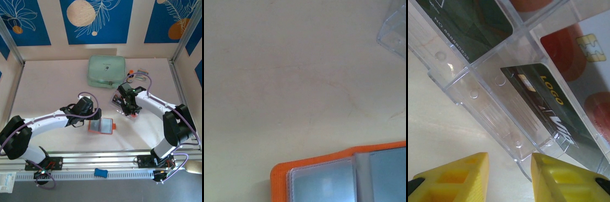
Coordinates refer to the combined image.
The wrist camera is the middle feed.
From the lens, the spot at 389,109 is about 188 mm away.
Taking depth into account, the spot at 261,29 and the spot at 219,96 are 59 mm apart.
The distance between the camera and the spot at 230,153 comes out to 147 mm.
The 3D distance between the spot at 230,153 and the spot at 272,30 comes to 95 mm.
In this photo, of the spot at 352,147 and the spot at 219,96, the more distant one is the spot at 352,147.
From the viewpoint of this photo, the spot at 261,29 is 162 mm away.
